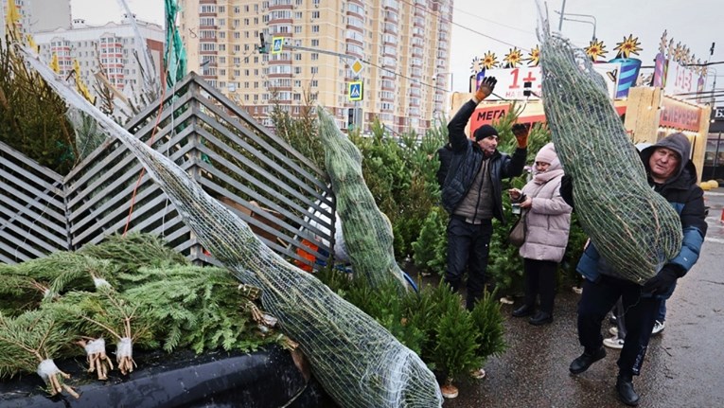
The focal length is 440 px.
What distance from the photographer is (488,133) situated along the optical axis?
360 cm

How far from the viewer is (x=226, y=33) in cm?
4878

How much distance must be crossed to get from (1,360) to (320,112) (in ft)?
8.28

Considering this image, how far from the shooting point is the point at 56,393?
1332 millimetres

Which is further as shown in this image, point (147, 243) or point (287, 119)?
point (287, 119)

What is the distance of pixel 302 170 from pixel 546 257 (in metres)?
2.16

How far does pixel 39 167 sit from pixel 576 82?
11.5 feet

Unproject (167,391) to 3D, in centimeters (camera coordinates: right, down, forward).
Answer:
(-67, 65, 152)

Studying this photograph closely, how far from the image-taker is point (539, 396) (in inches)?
110

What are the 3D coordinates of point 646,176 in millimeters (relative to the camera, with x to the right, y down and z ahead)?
(1617, -156, 2502)

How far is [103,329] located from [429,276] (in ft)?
13.1

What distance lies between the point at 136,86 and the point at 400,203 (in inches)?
136

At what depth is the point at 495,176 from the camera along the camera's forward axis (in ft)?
11.7

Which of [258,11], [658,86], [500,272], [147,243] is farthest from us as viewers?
[258,11]

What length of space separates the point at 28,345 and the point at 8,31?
4.17 metres

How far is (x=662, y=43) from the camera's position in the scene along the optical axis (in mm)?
15891

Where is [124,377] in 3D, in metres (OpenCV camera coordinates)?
(-0.80, 0.58, 1.48)

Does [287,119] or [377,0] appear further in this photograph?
[377,0]

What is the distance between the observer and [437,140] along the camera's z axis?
21.7 ft

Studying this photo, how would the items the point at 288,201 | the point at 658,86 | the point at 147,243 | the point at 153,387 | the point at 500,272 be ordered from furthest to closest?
the point at 658,86, the point at 500,272, the point at 288,201, the point at 147,243, the point at 153,387

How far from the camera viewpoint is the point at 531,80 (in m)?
14.1

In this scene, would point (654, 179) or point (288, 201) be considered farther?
point (288, 201)

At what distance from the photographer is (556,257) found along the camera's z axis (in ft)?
12.1
